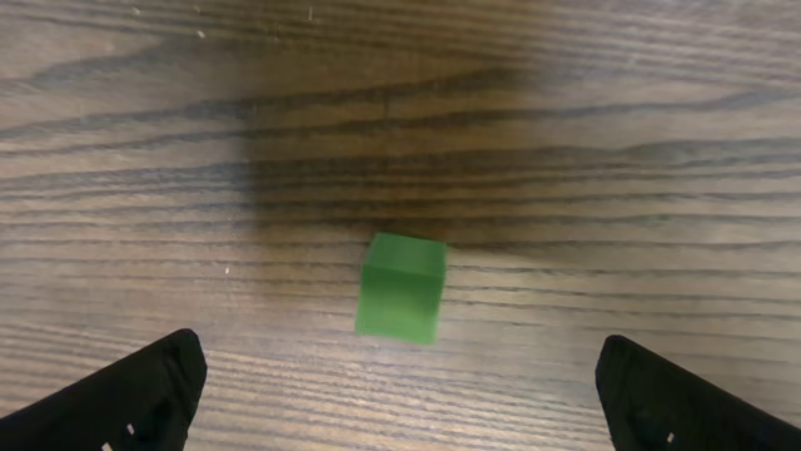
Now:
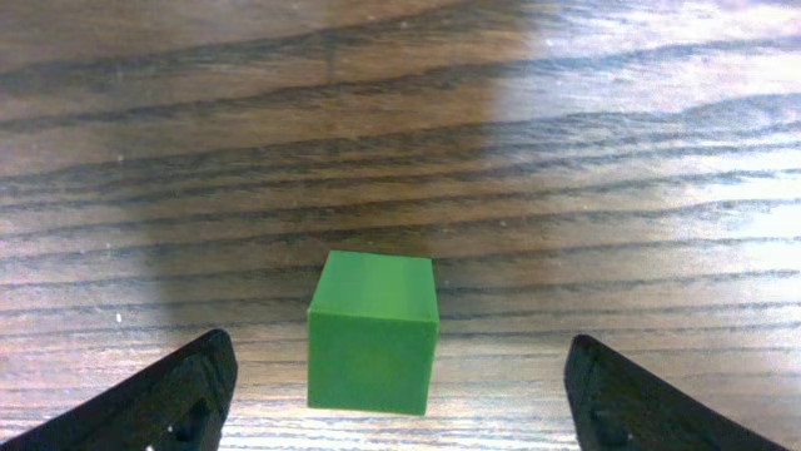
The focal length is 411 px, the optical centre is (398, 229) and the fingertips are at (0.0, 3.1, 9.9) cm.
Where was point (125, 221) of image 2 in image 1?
[244, 202]
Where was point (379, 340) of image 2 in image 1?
[405, 285]
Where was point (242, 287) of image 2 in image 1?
[313, 254]
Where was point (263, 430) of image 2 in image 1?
[315, 368]
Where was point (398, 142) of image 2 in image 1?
[428, 160]
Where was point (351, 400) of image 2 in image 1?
[384, 328]
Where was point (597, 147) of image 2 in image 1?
[565, 170]
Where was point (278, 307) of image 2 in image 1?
[336, 270]
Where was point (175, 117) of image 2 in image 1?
[284, 137]
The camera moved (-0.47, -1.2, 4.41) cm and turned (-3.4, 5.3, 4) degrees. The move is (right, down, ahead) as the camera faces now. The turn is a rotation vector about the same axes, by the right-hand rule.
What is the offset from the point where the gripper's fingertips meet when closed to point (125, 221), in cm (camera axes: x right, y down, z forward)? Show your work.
In image 1: (244, 202)
Lens distortion: small
With the camera's turn undone = (244, 202) rotated by (3.4, -5.3, -4) degrees = (196, 188)
Shift in x = 196 − 125 = 71 px
Pixels from centre = 196 − 398 = -202 px
Depth = (focal length × move right − pixels from centre × move ahead) ÷ shift = (411 × (-0.47) − (-202) × 4.41) ÷ 71 = (-193.17 − (-890.82)) ÷ 71 = 697.65 ÷ 71 = 9.8 cm
Right of the camera = (x − centre x) × depth ÷ focal length = (125 − 398) × 9.8 ÷ 411 = -6.5 cm
Down from the camera = (y − centre y) × depth ÷ focal length = (221 − 229) × 9.8 ÷ 411 = -0.2 cm
From the fingertips = (right, down, depth) − fingertips = (-6.5, -0.2, 9.8) − (0.0, 3.1, 9.9) = (-6.5, -3.3, -0.1) cm
Between the fingers? no
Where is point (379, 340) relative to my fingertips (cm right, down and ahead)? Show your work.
In image 1: (405, 285)
Lens distortion: small
With the camera's turn undone = (405, 285) rotated by (3.4, -5.3, -4) degrees = (370, 261)
Shift in y = 261 − 340 = -79 px
Pixels from centre = 261 − 229 = 32 px
Depth = (focal length × move down − pixels from centre × move ahead) ÷ shift = (411 × (-1.2) − 32 × 4.41) ÷ (-79) = (-493.2 − 141.12) ÷ (-79) = -634.32 ÷ (-79) = 8.0 cm
Right of the camera = (x − centre x) × depth ÷ focal length = (379 − 398) × 8.0 ÷ 411 = -0.4 cm
Down from the camera = (y − centre y) × depth ÷ focal length = (340 − 229) × 8.0 ÷ 411 = 2.2 cm
From the fingertips = (right, down, depth) − fingertips = (-0.4, 2.2, 8.0) − (0.0, 3.1, 9.9) = (-0.4, -0.9, -1.9) cm
Between the fingers? maybe
